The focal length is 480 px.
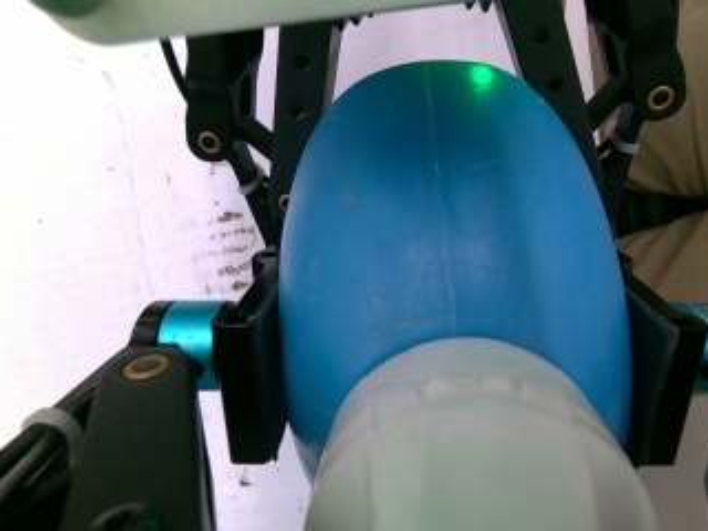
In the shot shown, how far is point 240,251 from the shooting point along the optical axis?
1.053 feet

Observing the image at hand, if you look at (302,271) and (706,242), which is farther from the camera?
(706,242)

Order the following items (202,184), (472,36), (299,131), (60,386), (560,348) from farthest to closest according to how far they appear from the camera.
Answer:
1. (60,386)
2. (202,184)
3. (472,36)
4. (299,131)
5. (560,348)

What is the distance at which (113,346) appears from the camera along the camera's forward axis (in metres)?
0.338

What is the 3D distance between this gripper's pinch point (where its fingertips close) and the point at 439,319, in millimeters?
45

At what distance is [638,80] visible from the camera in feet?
0.325

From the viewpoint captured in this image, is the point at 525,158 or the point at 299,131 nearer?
the point at 525,158

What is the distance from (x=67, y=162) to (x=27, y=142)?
0.030m

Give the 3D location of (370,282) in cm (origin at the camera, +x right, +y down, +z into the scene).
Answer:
(0.3, 0.2, 7.1)

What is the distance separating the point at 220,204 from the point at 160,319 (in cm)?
24.2

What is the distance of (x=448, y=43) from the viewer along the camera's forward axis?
0.294 metres

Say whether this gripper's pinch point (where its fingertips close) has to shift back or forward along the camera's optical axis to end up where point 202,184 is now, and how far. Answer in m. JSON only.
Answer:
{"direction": "forward", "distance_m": 0.208}

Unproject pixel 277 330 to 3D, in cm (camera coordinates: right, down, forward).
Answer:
(-1.4, 1.2, 8.8)

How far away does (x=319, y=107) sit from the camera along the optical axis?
0.119m

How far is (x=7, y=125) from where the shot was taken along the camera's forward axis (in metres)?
0.334

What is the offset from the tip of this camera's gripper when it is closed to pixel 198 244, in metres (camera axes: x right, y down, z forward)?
(-0.121, -0.021, 0.212)

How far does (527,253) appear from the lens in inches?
2.68

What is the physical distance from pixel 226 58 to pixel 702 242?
460 millimetres

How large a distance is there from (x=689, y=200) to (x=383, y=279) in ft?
1.696

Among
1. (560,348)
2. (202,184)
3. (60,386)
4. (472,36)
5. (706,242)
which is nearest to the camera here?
(560,348)

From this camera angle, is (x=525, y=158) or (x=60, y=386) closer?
(x=525, y=158)

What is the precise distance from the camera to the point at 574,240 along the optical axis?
7.1 centimetres

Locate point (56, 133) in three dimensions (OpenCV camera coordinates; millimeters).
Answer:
(-194, -86, 331)

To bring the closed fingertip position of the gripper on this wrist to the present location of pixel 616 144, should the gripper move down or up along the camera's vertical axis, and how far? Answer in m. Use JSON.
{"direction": "up", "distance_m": 0.038}

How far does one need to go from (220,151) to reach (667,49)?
102 mm

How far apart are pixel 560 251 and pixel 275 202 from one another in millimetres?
77

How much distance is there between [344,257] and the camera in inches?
2.86
